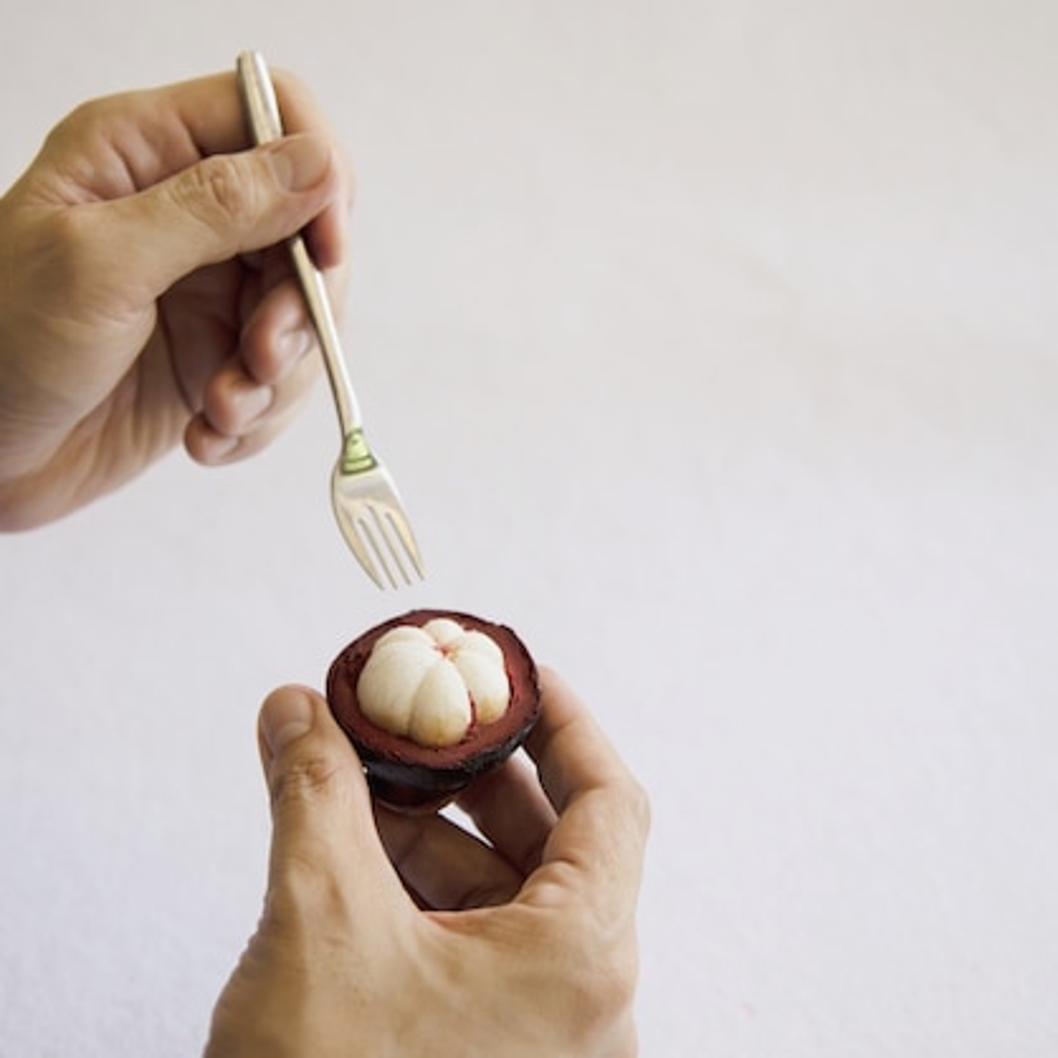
Q: Answer this for the image: the spot at [983, 656] closer to the camera than the thick reddish-brown rind?
A) Yes B) No
A: B
Q: Is the spot at [932, 391] further back in the scene than the fork handle?
A) No B) Yes
A: B
Q: Quick one: the spot at [178, 596] or the silver fork @ [358, 461], which is farther out from the camera?
A) the silver fork @ [358, 461] B) the spot at [178, 596]
A: B
Q: How far from the camera would you say the mangosteen is?
A) 55.1 centimetres B) 114.4 centimetres C) 237.8 centimetres D) 494.3 centimetres
A: A
Q: how far apart the mangosteen @ [434, 704] and the thick reddish-brown rind @ [416, 760]
A) 1.5 centimetres B) 2.5 centimetres
A: A
